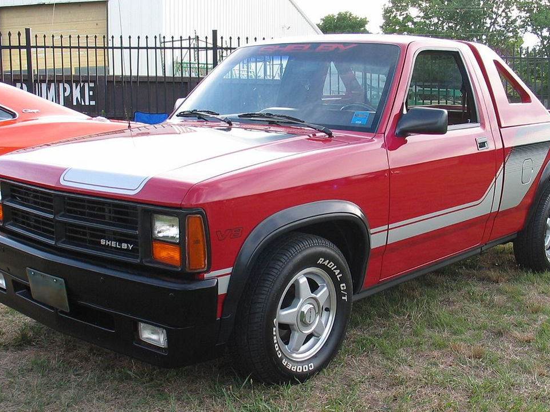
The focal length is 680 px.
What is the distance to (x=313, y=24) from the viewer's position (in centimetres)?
3416

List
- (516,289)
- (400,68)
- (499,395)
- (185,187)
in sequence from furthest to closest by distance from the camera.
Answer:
(516,289) > (400,68) > (499,395) > (185,187)

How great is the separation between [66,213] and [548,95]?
1071 cm

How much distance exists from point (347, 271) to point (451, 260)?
1.19 meters

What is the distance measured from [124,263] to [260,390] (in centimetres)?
91

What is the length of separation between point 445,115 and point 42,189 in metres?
2.05

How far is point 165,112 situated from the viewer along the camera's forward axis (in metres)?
11.3

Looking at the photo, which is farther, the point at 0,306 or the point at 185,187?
the point at 0,306

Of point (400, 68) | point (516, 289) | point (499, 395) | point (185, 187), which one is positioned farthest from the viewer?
point (516, 289)

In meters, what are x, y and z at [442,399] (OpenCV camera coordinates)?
(0.80, 0.92, 3.21)

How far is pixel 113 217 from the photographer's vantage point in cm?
291

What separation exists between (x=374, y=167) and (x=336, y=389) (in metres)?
1.14

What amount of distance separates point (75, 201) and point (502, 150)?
2801 mm

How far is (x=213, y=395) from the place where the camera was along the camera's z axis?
321 cm

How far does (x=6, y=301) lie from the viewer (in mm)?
3540

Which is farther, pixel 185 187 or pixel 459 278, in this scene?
pixel 459 278

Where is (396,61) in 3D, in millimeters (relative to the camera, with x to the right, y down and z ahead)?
(706, -839, 3915)

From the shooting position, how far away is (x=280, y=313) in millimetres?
3186

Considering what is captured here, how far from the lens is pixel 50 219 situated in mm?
3134

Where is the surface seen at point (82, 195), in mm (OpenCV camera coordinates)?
(-836, -46, 2964)

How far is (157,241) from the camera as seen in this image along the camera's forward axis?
111 inches

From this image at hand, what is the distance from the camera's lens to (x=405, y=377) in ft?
11.3

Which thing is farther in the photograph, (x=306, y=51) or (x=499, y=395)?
(x=306, y=51)
